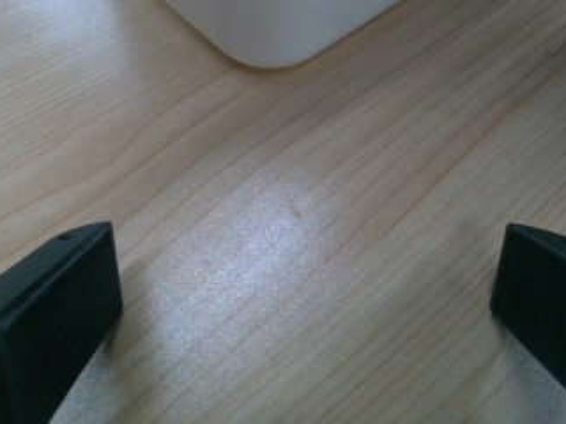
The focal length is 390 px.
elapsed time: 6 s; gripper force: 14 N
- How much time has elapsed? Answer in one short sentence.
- The elapsed time is 6 s.
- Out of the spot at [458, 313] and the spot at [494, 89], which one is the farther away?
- The spot at [494, 89]
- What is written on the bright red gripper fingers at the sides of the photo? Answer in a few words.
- The fingers are black, with no visible writing.
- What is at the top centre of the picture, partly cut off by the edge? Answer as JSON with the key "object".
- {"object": "white container-like item with a rounded corner"}
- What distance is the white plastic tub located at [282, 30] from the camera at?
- About 0.113 m
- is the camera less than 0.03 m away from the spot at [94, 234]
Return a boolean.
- False
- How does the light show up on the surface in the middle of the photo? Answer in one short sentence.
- It makes a soft, grainy, bluish-white glare on the surface.
